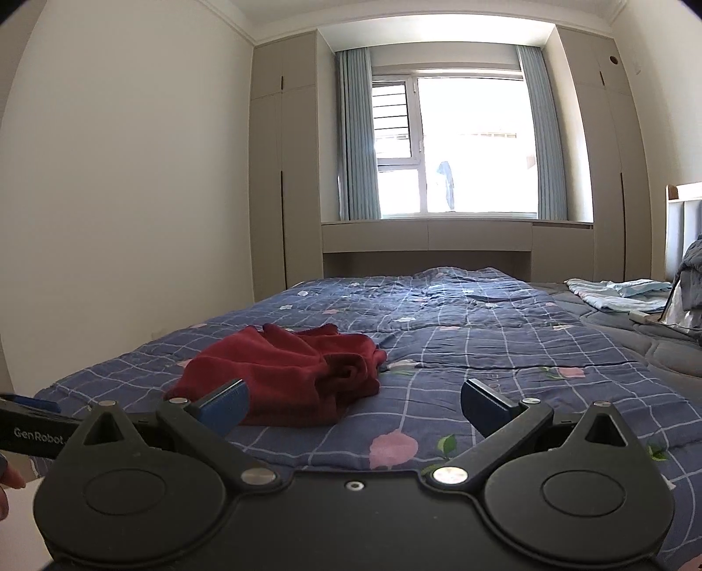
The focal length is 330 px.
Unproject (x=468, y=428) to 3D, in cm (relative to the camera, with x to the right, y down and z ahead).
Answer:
(10.8, 12.0, 28.7)

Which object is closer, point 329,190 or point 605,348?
point 605,348

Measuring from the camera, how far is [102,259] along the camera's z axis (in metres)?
1.094

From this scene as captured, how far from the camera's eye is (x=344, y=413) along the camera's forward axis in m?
0.336

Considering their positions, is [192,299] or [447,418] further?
[192,299]

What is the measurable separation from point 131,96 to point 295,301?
4.397 feet

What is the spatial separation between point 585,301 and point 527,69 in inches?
88.78

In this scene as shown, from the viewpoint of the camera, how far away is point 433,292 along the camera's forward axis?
3.685ft

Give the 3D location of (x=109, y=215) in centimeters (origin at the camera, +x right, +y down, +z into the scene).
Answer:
(-108.6, -38.4, 110.9)

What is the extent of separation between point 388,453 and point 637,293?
125.1 cm

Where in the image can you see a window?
(456, 145)

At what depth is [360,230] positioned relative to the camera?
2104 millimetres

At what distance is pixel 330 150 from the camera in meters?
2.292

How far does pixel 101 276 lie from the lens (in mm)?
1094

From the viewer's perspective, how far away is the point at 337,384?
0.343 meters

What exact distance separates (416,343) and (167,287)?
4.711 ft

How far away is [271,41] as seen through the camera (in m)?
1.957

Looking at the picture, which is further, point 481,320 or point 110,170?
point 110,170
